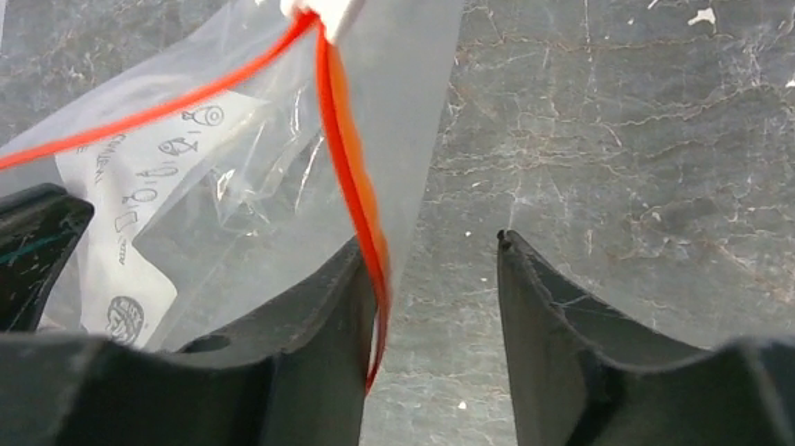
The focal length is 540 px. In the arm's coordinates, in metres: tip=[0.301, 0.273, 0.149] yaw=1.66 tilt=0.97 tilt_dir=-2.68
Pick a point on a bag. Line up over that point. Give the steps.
Bag: at (272, 219)
Going straight down, the gripper lands at: (565, 207)
Offset right in the image ≈ -0.183 m
Offset up in the image ≈ -0.014 m
Image right, in the arm's axes = (cos(yaw), sin(yaw)) = (cos(1.66), sin(1.66)) = (-0.089, 0.996)
Image up, in the arm's axes = (-sin(yaw), cos(yaw)) = (-0.996, -0.089)
Move = offset right · image right + offset up · image up = -0.183 · (-0.089, 0.996) + (-0.014) · (-0.996, -0.089) = (0.030, -0.181) m
Target = tip + move = (0.301, 0.273) + (0.030, -0.181) = (0.331, 0.092) m
Distance to move = √(0.030² + (-0.181)²) = 0.183 m
Lined up before the move (within 0.02 m)? 0.183 ≥ 0.02, so no
